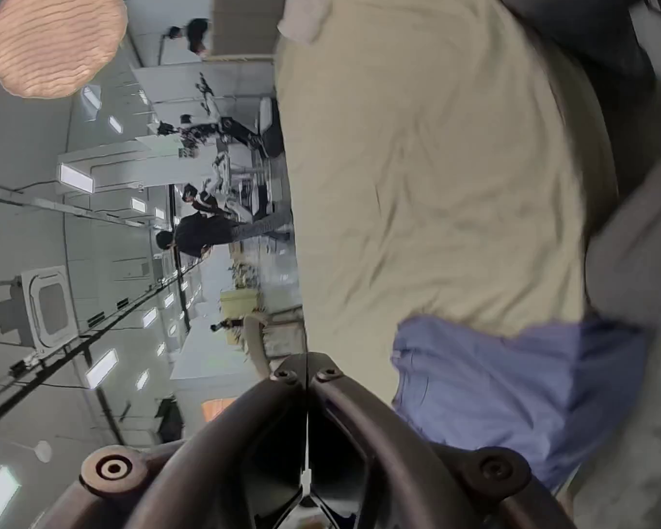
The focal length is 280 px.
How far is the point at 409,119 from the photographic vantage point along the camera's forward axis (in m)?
0.359

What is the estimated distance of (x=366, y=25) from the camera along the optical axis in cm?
36.4

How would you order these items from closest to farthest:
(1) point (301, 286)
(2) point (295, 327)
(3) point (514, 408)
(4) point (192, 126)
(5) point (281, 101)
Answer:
1. (3) point (514, 408)
2. (5) point (281, 101)
3. (1) point (301, 286)
4. (2) point (295, 327)
5. (4) point (192, 126)

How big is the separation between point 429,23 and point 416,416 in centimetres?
67.2

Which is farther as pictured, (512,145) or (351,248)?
(351,248)

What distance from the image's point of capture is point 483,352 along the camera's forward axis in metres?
0.322

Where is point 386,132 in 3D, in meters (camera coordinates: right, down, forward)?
(0.098, -0.219, 0.420)

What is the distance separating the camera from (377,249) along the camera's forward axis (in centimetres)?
53.7

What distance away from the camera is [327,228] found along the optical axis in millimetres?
765

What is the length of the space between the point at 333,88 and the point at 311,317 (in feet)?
2.890

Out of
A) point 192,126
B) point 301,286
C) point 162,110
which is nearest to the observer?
point 301,286

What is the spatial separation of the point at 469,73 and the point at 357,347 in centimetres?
66.3

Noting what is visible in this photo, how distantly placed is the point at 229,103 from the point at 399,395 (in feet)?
13.428

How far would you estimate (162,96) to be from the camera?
2.592 m

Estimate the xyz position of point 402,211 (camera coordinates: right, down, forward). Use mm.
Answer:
(119, -85, 436)

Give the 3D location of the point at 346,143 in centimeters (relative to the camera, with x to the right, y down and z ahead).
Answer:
(3.7, -26.0, 55.3)

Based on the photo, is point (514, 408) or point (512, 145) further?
point (514, 408)

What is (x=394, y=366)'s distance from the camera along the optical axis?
1.836 ft

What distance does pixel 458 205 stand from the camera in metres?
0.324

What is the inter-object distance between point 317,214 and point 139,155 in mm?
6504

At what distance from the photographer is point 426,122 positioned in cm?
33.3

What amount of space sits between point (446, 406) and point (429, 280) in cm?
22.3
